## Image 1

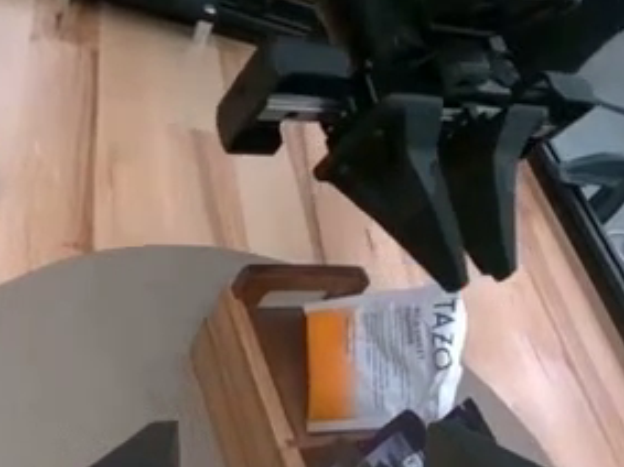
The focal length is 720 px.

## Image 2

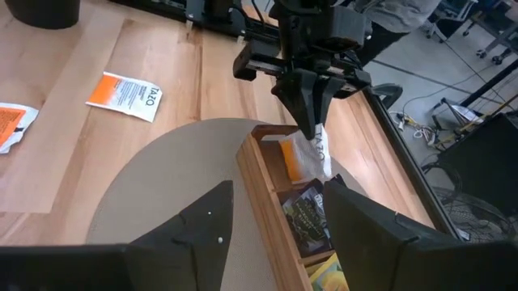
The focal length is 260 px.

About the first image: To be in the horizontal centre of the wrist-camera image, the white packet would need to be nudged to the left.
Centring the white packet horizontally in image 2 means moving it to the right.
